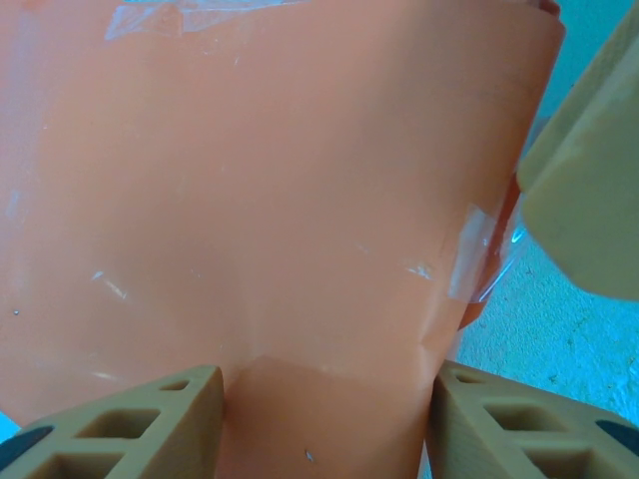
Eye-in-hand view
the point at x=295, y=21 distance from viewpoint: 10 cm
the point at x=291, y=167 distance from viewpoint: 9 cm
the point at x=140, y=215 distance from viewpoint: 11 cm
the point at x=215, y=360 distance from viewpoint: 9 cm
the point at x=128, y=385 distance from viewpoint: 10 cm
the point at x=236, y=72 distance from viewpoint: 11 cm
